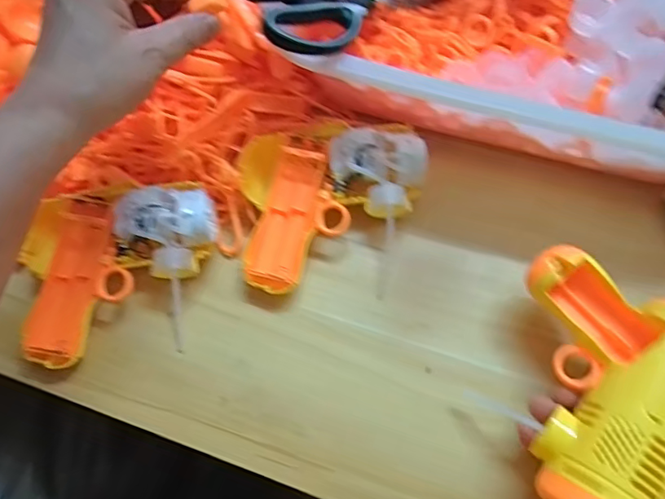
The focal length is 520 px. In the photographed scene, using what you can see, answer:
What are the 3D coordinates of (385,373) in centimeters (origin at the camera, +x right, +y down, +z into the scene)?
(3.7, 8.5, 35.7)

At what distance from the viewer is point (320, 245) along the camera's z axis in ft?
1.284

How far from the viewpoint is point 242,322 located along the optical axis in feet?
1.216

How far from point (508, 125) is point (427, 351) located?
0.565ft

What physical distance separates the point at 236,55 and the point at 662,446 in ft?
1.240

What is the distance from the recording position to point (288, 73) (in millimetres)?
400

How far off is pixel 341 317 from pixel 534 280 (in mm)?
132

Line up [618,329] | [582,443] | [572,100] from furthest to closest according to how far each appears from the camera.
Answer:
1. [572,100]
2. [618,329]
3. [582,443]

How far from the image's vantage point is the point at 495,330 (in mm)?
363

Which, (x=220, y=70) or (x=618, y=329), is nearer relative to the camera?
(x=618, y=329)

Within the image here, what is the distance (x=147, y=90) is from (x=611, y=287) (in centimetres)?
29.9

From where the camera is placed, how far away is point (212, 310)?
37.7cm

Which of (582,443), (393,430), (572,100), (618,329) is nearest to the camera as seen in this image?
(582,443)

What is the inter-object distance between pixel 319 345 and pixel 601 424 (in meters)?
0.178

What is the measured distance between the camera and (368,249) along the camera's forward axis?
396 millimetres

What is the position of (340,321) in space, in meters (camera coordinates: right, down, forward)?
(0.006, 0.052, 0.370)

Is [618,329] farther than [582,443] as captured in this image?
Yes

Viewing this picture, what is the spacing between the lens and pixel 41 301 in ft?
1.167

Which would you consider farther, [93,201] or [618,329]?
[93,201]

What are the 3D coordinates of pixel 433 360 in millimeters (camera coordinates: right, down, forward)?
(70, 77, 357)

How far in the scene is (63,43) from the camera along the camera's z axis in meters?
0.265

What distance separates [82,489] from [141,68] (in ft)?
1.731

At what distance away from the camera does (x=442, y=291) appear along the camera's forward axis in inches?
15.01
